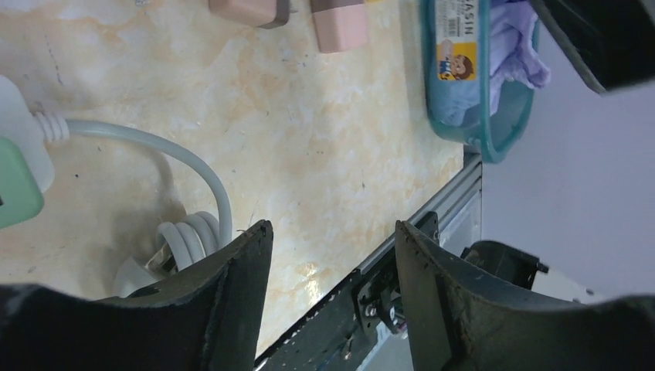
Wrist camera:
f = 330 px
| deeper of the spot at pixel x=64, y=234 and the spot at pixel x=452, y=264 | spot at pixel x=64, y=234 |
| deeper of the spot at pixel x=404, y=83 and the spot at pixel x=299, y=50 | spot at pixel x=404, y=83 |
| deeper of the spot at pixel x=27, y=215 and the spot at pixel x=337, y=146 | spot at pixel x=337, y=146 |
| sensor-to-spot at pixel x=195, y=313 distance (metres) | 0.067 |
| direct distance the spot at pixel x=452, y=264–the spot at pixel x=27, y=215 (metres) | 0.124 |
| the spot at pixel x=64, y=234 to the spot at pixel x=404, y=83 dist (metres) | 0.347 |
